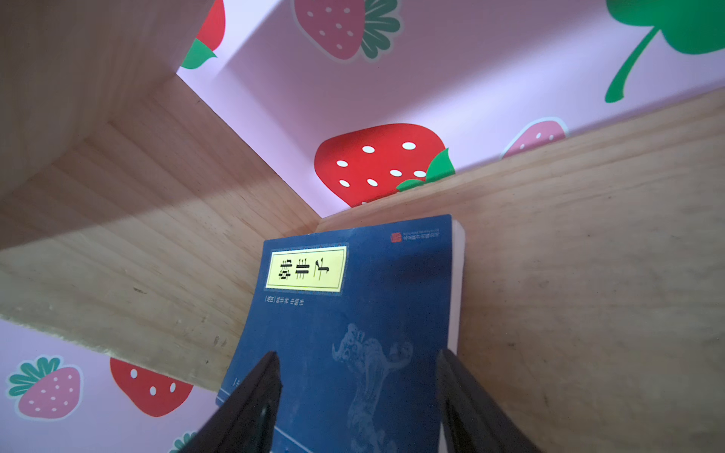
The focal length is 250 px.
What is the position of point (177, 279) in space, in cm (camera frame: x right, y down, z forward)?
(-14.8, 4.5, 20.7)

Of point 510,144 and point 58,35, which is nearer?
point 58,35

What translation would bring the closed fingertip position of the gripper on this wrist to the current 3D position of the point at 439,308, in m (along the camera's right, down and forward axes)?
(0.041, -0.010, 0.032)

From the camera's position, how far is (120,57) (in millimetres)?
139

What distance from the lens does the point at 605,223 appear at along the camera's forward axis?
13.1 cm

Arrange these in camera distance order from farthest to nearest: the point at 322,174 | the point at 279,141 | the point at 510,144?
1. the point at 322,174
2. the point at 279,141
3. the point at 510,144

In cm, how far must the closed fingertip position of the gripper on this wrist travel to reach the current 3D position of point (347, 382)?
5.7

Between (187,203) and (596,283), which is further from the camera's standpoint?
(187,203)

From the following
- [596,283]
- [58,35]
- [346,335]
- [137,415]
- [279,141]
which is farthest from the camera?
[137,415]

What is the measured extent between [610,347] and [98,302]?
28.7 centimetres

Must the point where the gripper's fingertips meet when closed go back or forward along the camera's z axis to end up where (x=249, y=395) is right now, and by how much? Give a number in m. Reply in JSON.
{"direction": "back", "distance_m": 0.023}

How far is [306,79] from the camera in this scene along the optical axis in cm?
27.5

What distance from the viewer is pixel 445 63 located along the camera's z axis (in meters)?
0.23

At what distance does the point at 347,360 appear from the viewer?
0.15m

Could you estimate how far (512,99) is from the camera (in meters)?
0.24

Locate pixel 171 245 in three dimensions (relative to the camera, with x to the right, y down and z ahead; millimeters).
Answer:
(-153, 19, 209)

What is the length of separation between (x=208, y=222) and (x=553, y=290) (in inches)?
10.23

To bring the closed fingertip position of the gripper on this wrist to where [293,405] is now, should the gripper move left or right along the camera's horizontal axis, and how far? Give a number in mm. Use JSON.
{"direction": "left", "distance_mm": 39}

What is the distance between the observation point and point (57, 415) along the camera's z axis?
0.39 metres

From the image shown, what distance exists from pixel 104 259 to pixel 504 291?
262mm

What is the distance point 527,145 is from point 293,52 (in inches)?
10.25

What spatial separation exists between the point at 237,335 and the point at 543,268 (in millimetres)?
245

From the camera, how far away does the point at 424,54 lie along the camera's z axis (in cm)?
23.3

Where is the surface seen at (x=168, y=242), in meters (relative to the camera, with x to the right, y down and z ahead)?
(-0.155, 0.016, 0.207)

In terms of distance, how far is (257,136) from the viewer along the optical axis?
344mm

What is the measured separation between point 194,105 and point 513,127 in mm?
316
